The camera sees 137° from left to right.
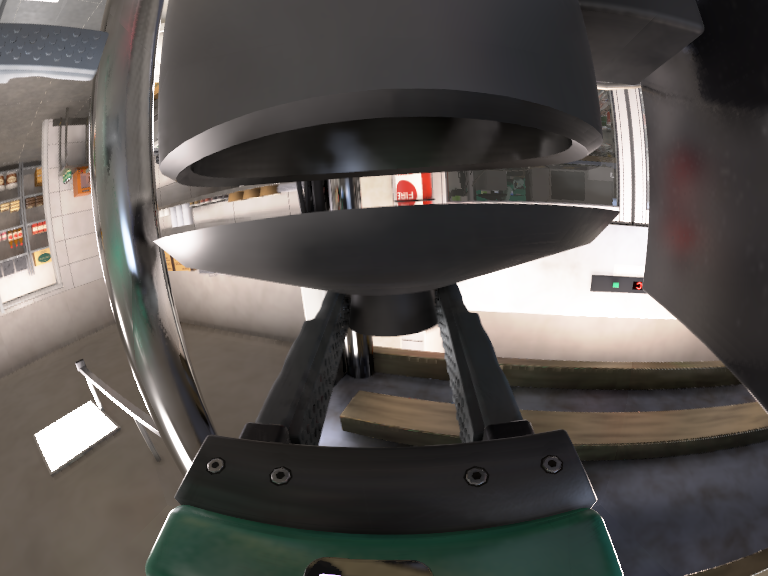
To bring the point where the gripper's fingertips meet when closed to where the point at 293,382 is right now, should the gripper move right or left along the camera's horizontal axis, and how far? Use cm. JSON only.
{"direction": "left", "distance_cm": 3.3}

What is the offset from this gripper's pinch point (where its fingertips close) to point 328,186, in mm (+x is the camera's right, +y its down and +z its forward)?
(-68, -121, 183)

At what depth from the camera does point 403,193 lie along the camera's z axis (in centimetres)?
90.0

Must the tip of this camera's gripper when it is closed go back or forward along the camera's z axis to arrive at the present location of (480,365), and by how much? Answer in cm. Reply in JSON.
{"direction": "back", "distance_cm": 7.2}

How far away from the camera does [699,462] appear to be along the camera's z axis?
166 millimetres

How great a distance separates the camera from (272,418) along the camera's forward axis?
0.080m

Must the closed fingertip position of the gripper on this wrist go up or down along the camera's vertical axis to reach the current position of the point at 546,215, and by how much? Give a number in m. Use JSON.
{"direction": "up", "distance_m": 0.019}

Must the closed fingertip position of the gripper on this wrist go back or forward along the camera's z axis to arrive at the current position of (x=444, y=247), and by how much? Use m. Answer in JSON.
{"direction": "back", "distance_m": 0.109}

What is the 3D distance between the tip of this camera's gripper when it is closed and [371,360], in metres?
0.259

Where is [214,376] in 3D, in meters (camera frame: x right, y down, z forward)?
(-1.236, 0.645, 2.058)

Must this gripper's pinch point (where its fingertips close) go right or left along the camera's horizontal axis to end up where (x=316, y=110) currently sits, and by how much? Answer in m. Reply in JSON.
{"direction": "left", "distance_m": 0.018}

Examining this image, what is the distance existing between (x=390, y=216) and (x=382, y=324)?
3.50 inches

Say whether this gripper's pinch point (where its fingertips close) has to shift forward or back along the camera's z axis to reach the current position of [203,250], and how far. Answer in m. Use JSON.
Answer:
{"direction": "back", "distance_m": 0.102}

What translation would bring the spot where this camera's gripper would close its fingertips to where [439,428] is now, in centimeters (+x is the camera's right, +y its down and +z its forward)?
(4.7, 12.5, 10.7)

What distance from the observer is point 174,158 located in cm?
7.4

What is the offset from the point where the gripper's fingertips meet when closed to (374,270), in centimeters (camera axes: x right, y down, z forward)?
(-0.7, -0.8, -9.8)

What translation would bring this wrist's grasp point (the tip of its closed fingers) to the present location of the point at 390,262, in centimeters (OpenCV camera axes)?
(-0.3, -1.0, -10.6)

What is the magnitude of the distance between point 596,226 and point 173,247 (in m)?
0.112

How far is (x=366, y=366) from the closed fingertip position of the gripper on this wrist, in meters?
0.259

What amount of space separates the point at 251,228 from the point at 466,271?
55mm
